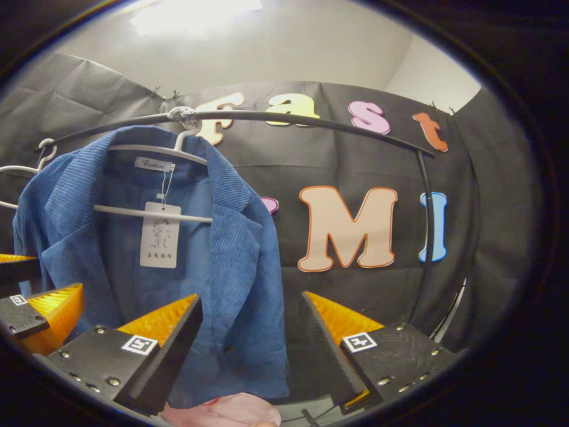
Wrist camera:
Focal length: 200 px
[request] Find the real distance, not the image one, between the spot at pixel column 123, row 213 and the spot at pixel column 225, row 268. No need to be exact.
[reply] 6 in
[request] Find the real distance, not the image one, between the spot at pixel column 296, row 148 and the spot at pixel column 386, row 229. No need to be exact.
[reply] 18 in
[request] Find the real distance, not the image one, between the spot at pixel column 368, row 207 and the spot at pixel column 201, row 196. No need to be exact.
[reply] 21 in
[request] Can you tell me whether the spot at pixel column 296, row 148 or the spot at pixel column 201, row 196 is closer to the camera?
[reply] the spot at pixel column 201, row 196
